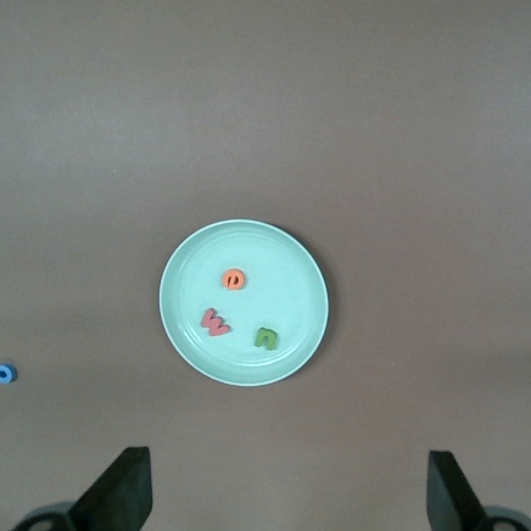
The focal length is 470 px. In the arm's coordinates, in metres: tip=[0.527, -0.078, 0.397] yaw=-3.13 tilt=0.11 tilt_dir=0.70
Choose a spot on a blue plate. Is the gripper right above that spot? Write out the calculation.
Blue plate: pixel (279, 300)
Spot straight below the gripper: (340, 277)
Error right in the picture ≈ -0.072 m
Error up in the picture ≈ -0.027 m
Picture right, in the arm's axes = (cos(yaw), sin(yaw)) = (cos(-3.13), sin(-3.13)) = (-1.000, -0.012)
Picture up, in the arm's axes = (-sin(yaw), cos(yaw)) = (0.012, -1.000)
Move = error right × picture right + error up × picture up = -0.072 × (-1.000, -0.012) + (-0.027) × (0.012, -1.000) = (0.072, 0.028) m
Target = tip + move = (0.527, -0.078) + (0.072, 0.028) = (0.599, -0.050) m
Distance to move = √(0.072² + 0.028²) = 0.077 m
Lined up (within 0.02 m)? 0.077 ≥ 0.02, so no
